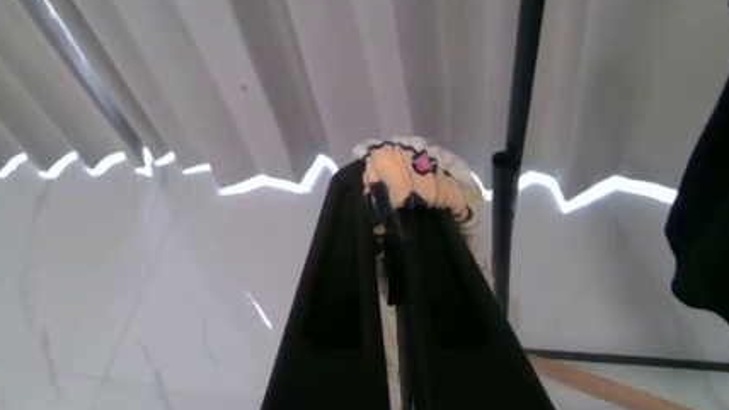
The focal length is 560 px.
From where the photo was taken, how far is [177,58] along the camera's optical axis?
1.269 m

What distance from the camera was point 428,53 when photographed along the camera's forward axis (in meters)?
1.190

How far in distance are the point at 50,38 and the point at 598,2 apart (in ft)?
4.083

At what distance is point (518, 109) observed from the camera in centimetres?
59.3

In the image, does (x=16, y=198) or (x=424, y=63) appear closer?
(x=424, y=63)

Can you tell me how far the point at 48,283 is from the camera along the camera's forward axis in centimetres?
150.2

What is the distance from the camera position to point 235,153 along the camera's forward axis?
1.522 metres

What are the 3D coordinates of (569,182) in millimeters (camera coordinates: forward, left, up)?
(1380, -499, 55)

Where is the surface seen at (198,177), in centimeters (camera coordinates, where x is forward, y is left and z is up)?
(164.3, 50.7, 8.3)

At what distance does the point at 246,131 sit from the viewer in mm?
1438

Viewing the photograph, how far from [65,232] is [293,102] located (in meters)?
0.834

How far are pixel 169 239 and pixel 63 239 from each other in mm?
344

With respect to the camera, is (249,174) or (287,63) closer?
(287,63)

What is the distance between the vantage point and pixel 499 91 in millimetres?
1227

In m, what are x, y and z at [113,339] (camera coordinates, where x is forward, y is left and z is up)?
(1.379, 0.648, -0.347)

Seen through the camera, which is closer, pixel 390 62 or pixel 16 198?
pixel 390 62

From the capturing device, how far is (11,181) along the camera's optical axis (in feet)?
5.675

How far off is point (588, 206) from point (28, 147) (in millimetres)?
1672

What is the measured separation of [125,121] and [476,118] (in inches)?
39.03

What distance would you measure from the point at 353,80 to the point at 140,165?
0.814 m

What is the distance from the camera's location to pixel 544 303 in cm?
130.2
